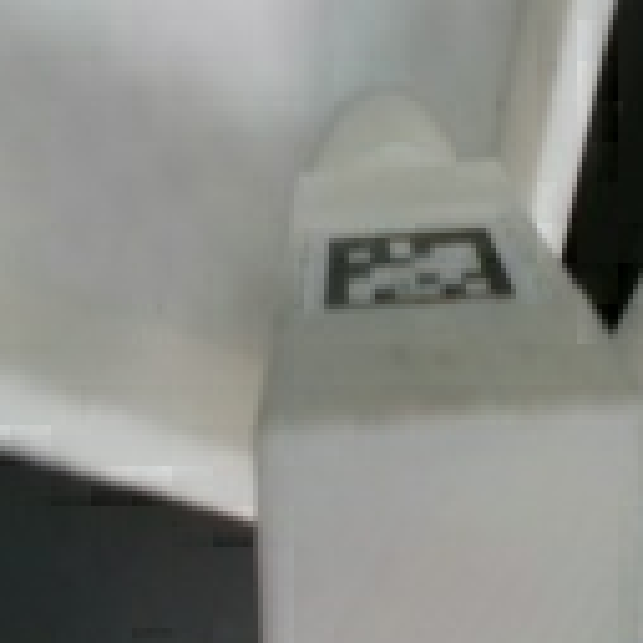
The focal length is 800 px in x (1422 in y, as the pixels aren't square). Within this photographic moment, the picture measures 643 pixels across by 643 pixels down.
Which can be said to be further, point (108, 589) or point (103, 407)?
point (108, 589)

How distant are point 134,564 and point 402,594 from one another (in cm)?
12.0

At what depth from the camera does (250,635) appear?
17.8 centimetres

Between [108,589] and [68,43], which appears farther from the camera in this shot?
[108,589]

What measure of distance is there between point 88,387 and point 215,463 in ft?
0.082

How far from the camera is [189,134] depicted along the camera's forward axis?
154 mm

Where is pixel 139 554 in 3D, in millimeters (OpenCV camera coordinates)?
(-38, 28, 173)

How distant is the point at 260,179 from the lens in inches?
6.14

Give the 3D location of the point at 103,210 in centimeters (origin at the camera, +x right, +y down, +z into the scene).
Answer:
(-4.1, -1.2, 15.7)

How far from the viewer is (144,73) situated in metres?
0.152

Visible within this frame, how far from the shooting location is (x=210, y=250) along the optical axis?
15.8cm

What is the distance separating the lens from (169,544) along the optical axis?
0.172 metres

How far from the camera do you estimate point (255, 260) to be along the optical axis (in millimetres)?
159

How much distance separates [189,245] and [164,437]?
0.022 m

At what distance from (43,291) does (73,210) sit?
1.1 centimetres

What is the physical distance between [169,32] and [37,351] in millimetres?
42

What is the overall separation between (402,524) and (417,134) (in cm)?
9.3

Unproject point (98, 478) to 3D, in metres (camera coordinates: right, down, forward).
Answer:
(-0.046, 0.018, 0.169)

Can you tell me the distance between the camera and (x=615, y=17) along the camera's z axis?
0.153 m

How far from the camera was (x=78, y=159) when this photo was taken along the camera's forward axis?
15.5 centimetres
